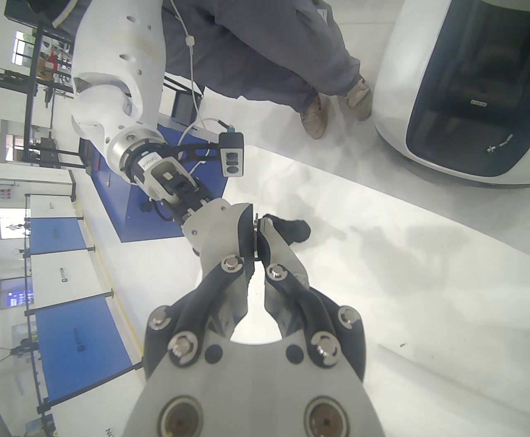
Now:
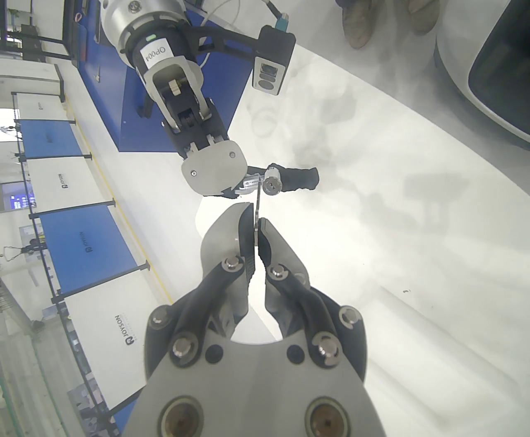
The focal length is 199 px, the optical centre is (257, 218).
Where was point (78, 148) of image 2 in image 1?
[83, 241]
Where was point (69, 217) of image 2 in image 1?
[65, 313]
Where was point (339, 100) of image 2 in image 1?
[298, 182]
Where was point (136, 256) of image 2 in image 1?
[132, 353]
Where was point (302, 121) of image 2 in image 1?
[274, 201]
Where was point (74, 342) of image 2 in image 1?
out of view
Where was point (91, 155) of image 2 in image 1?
[94, 248]
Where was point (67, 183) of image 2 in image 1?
[67, 276]
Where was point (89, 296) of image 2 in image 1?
[77, 405]
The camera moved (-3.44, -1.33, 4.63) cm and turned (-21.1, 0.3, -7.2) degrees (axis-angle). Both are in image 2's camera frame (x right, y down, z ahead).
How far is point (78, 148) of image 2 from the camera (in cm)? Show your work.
Match in image 1: (83, 241)
Lens distortion: too large to triangulate
Depth by eye ≈ 401.4 cm
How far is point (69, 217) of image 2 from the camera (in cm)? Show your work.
Match in image 1: (65, 313)
Lens distortion: too large to triangulate
Depth by eye ≈ 305.0 cm
